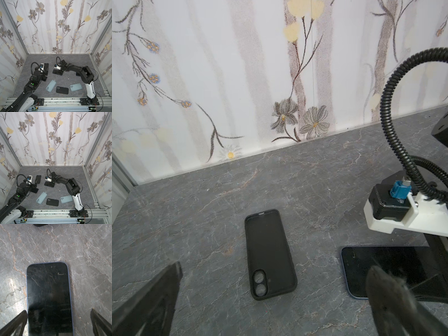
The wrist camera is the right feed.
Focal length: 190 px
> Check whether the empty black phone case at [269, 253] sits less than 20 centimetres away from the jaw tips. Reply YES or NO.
NO.
